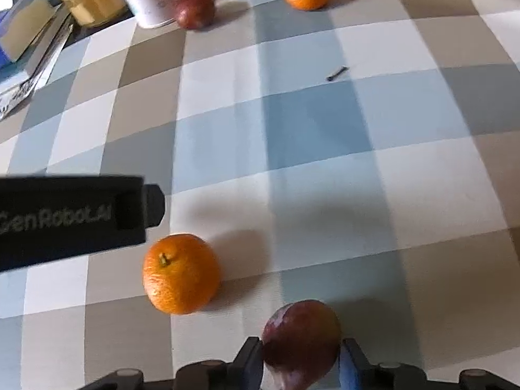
> If the wrist rolled 180 degrees so the camera is upside down, would the small orange seen at (182, 274) show up to the right or left of the plum seen at (301, 337)?
Right.
> If I nudge the plum seen at (301, 337) closer to the small orange seen at (182, 274), which way does it travel in the photo, left or right?
Left.
